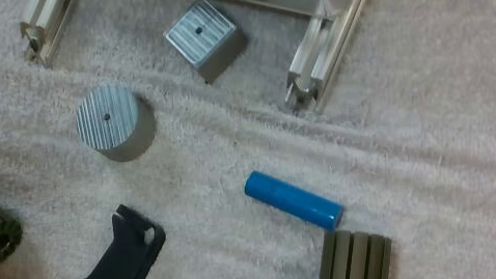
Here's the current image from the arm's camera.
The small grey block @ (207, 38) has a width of 0.05 meters.
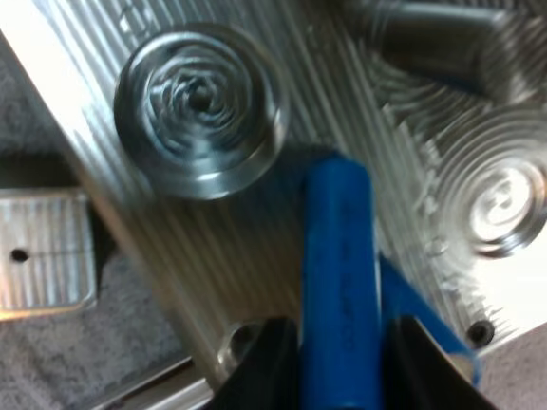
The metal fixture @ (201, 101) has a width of 0.04 meters.
